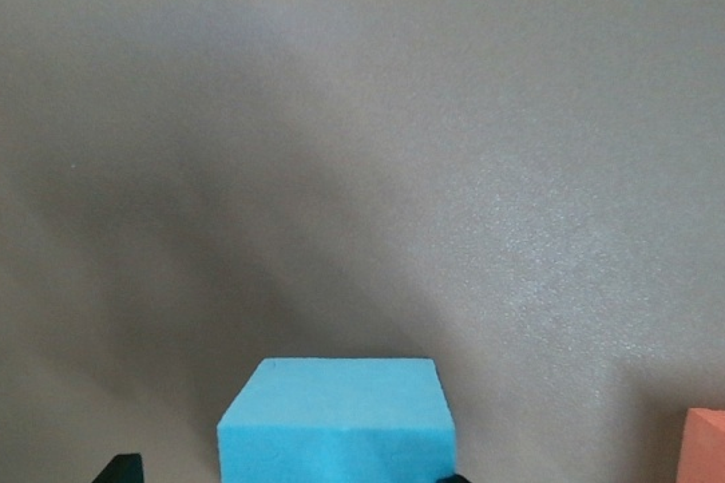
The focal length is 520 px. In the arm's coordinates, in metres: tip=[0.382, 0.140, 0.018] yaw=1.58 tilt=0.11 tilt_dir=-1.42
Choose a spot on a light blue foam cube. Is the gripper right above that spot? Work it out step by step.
Light blue foam cube: pixel (337, 446)
Spot straight below the gripper: (296, 459)
Offset right in the picture: about 0.016 m
Offset up in the picture: about 0.022 m
Picture right, in the arm's axes = (cos(yaw), sin(yaw)) = (cos(1.58), sin(1.58)) = (-0.009, 1.000)
Picture up, in the arm's axes = (-sin(yaw), cos(yaw)) = (-1.000, -0.009)
Move = offset right * picture right + offset up * picture up = 0.016 * (-0.009, 1.000) + 0.022 * (-1.000, -0.009) = (-0.022, 0.016) m
New position = tip + move = (0.382, 0.140) + (-0.022, 0.016) = (0.360, 0.156) m
Length of the move = sqrt((-0.022)^2 + 0.016^2) = 0.027 m
Lined up (within 0.02 m)? 0.027 >= 0.02, so no
